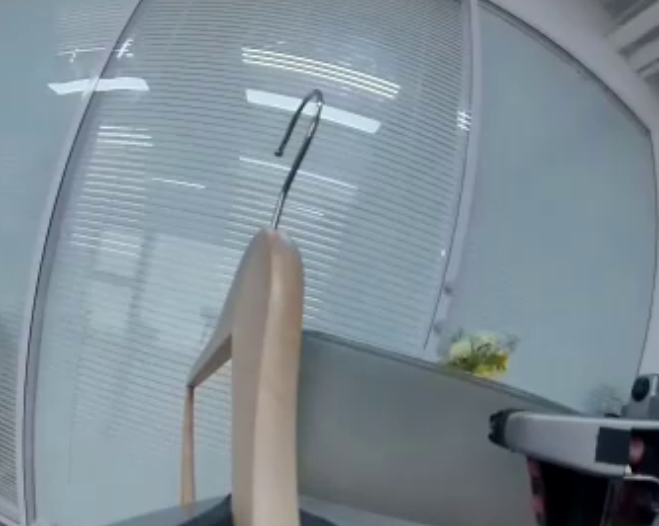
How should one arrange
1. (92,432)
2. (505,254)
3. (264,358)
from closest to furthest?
(264,358)
(92,432)
(505,254)

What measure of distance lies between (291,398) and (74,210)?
912 mm

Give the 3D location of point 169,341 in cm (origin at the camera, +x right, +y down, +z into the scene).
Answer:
(-40.0, 18.3, 66.1)

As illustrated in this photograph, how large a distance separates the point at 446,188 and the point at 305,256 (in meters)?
0.45

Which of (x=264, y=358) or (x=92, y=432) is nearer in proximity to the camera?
(x=264, y=358)

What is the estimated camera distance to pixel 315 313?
0.75 meters

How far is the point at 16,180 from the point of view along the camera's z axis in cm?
62.5

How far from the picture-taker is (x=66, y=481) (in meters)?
0.51

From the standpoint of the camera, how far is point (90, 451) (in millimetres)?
554

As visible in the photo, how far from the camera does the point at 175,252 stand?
2.304 feet

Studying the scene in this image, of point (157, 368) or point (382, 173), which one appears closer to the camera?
point (157, 368)

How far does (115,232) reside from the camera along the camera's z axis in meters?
0.68

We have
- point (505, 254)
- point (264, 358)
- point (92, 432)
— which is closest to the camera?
point (264, 358)

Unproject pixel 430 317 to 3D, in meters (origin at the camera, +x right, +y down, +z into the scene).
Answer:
(0.273, 0.136, 0.809)

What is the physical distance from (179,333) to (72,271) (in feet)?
1.18

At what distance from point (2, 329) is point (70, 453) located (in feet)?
1.46

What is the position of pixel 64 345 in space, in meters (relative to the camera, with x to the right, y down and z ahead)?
(-0.719, 0.184, 0.595)

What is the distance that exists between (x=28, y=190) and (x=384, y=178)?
101.3 centimetres

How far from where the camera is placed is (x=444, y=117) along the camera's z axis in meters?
0.92

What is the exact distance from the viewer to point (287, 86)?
838 millimetres

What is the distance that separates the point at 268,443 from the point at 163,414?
30.23 inches

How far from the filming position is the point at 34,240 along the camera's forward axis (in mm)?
611

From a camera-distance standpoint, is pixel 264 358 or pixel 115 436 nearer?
pixel 264 358
